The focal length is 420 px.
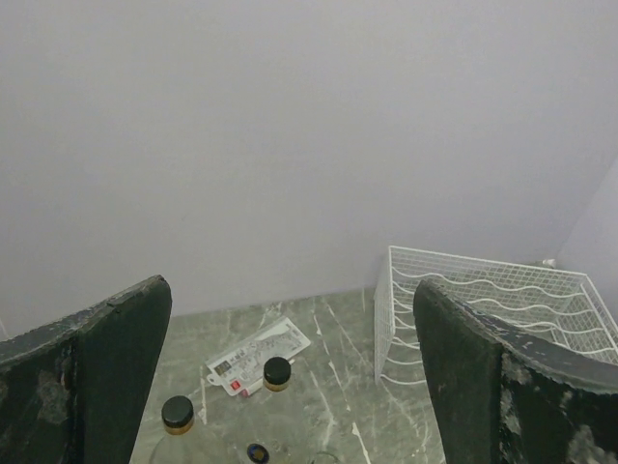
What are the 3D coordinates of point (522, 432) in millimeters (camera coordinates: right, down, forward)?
(38, 35, 72)

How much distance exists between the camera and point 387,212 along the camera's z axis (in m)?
0.79

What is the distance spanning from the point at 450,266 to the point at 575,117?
36.3 centimetres

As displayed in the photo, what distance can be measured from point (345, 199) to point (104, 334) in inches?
25.82

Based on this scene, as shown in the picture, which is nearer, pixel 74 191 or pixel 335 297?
pixel 74 191

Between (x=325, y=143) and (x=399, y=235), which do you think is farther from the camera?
(x=399, y=235)

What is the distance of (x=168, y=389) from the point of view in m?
0.67

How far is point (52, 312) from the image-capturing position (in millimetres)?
712

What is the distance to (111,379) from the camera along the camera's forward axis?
10.4 centimetres

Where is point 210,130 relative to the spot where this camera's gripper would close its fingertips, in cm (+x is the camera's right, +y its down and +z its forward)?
(-13.5, -16.3, 44.9)

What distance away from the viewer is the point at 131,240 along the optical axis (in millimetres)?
669

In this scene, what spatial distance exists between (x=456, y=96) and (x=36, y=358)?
2.331ft

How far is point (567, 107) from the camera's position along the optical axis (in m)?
0.75

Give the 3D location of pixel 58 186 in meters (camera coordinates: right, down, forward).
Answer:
(-0.354, -0.065, 0.584)

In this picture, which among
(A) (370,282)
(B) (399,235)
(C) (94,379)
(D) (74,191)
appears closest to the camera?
(C) (94,379)

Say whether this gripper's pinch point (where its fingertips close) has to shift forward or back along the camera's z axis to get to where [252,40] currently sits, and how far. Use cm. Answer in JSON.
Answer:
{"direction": "forward", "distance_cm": 39.4}

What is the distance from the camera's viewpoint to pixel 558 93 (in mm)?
728

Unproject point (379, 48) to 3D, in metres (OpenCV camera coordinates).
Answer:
(0.100, -0.262, 0.597)

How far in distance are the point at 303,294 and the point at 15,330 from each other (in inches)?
20.42

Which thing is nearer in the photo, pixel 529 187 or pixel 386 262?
pixel 386 262

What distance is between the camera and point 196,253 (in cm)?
72.0

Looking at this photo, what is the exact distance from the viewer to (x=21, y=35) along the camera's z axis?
1.542 ft

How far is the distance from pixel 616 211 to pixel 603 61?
1.094ft

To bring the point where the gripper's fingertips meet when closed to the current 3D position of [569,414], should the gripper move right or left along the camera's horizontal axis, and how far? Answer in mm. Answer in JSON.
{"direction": "right", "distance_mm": 44}

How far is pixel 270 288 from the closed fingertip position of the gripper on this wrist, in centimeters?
68.2

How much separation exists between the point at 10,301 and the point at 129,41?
1.547 feet

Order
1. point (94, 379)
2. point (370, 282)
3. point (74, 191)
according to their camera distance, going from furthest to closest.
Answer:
point (370, 282), point (74, 191), point (94, 379)
